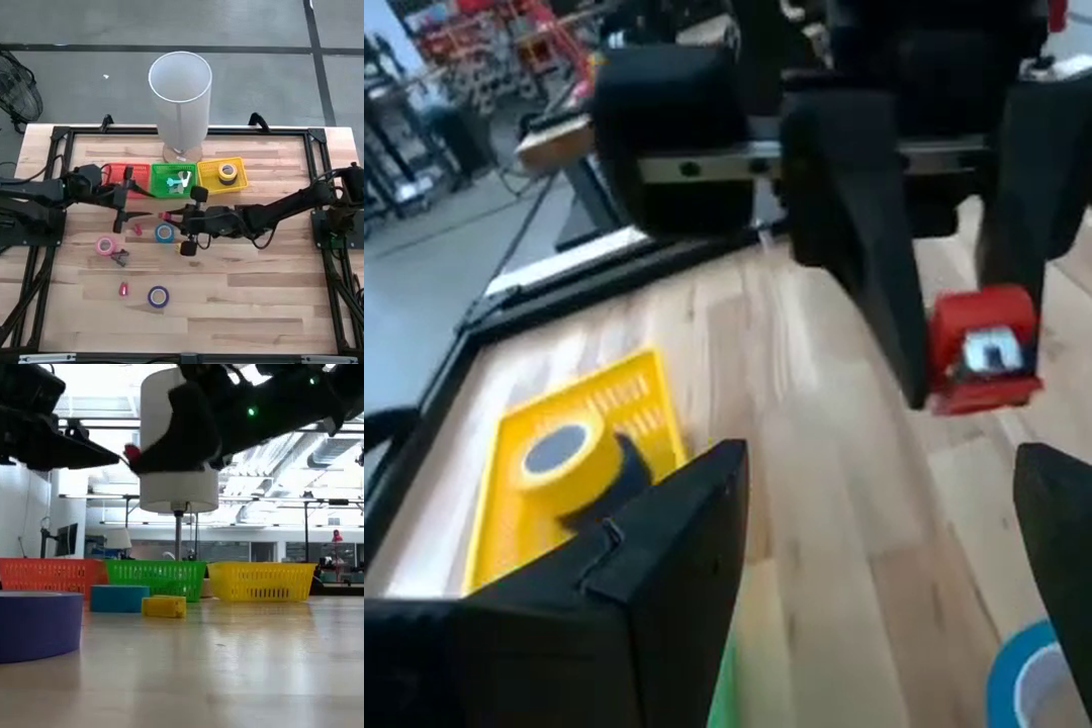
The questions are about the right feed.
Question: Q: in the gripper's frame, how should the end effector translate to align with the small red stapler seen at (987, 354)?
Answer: right: 22 mm / up: 14 mm

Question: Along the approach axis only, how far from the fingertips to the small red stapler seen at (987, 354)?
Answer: 27 mm

